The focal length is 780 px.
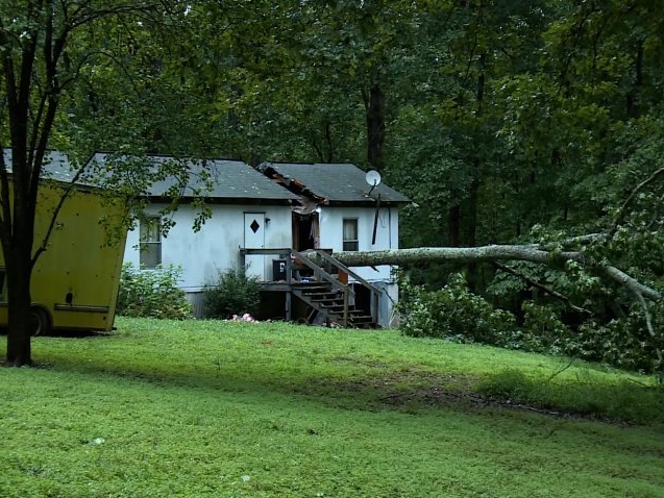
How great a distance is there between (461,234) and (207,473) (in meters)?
32.3

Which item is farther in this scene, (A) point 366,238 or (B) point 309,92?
(A) point 366,238

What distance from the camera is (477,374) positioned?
39.9ft

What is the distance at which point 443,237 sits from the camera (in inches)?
1495

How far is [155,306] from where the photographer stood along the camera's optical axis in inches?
818

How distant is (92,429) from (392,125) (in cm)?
2919

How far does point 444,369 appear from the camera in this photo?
12.7m

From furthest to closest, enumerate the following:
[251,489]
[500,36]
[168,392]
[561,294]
[561,294] → [500,36] → [168,392] → [251,489]

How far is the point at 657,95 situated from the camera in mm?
24691

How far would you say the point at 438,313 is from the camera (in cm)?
1855

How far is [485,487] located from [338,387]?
4698 millimetres

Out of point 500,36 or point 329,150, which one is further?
point 329,150

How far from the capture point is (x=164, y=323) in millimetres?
17509

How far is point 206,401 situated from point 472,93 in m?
18.5

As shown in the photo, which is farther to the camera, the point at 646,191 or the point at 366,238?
the point at 366,238

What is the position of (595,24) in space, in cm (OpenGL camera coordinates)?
(389, 332, -1143)

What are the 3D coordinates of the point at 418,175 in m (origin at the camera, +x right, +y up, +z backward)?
(3.62, 3.07, -32.63)

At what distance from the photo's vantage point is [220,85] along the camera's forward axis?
35.8ft

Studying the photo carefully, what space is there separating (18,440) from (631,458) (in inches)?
199

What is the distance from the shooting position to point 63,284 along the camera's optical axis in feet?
44.4

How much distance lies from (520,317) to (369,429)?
2708cm

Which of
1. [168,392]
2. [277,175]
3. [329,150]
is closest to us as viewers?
[168,392]

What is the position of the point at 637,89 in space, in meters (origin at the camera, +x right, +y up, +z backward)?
(9.75, 5.11, -24.67)
